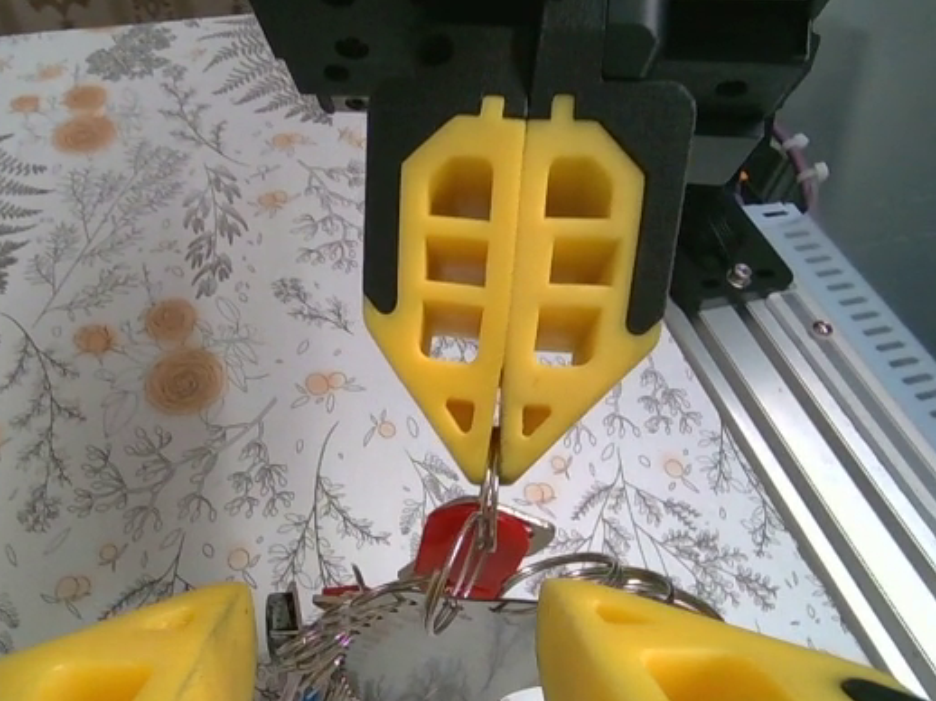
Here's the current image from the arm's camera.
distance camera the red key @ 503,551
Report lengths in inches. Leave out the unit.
6
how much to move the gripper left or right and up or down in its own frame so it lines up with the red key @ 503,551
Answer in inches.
1 right, 1 down
